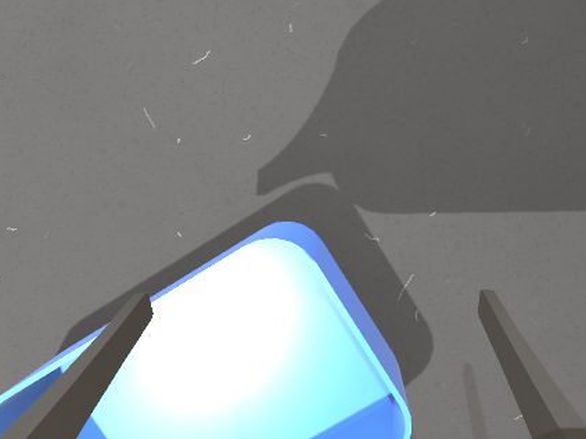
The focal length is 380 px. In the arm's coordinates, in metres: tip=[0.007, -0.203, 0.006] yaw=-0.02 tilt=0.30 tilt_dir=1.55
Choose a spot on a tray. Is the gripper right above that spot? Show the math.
Tray: pixel (233, 393)
Going straight down, the gripper lands at: (319, 273)
Offset right in the picture ≈ -0.039 m
Offset up in the picture ≈ -0.060 m
Picture right, in the arm's axes = (cos(yaw), sin(yaw)) = (cos(-0.02), sin(-0.02)) = (1.000, -0.020)
Picture up, in the arm's axes = (-sin(yaw), cos(yaw)) = (0.020, 1.000)
Move = offset right · picture right + offset up · picture up = -0.039 · (1.000, -0.020) + (-0.060) · (0.020, 1.000) = (-0.040, -0.059) m
New position = tip + move = (0.007, -0.203) + (-0.040, -0.059) = (-0.033, -0.262) m
Distance to move = √((-0.040)² + (-0.059)²) = 0.071 m
Lined up (within 0.02 m)? 0.071 ≥ 0.02, so no
